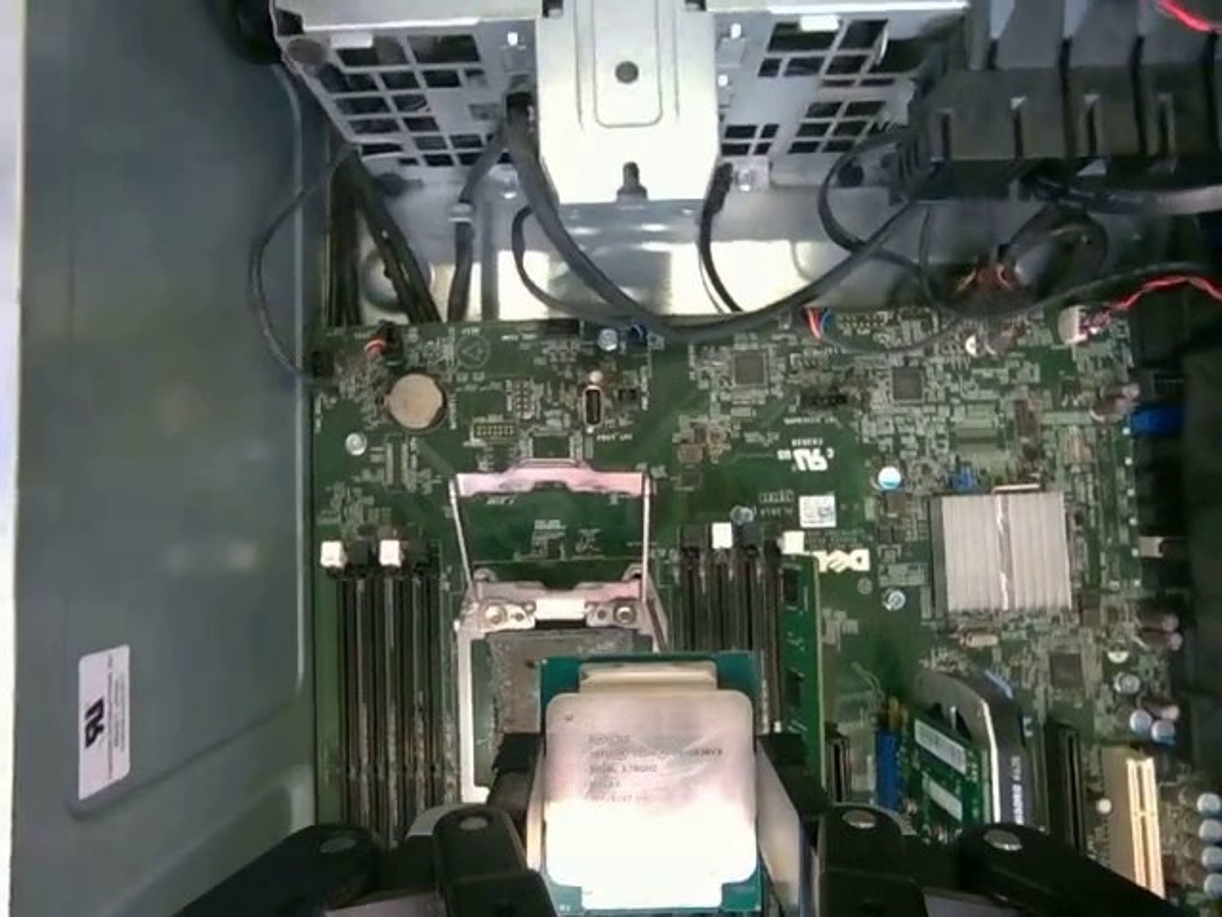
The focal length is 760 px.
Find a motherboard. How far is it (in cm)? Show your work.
Position in the image: (898, 526)
Edge pixels: (316, 608), (1175, 615)
Span in the image = √((1175 - 316)² + (615 - 608)²) = 859 px
Real span ≈ 30.9 cm
Depth = focal length × real span / span in the image = 760 × 30.9 / 859 = 27.3 cm
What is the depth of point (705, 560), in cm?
27.1
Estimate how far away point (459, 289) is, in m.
0.295
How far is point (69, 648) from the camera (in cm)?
15.6
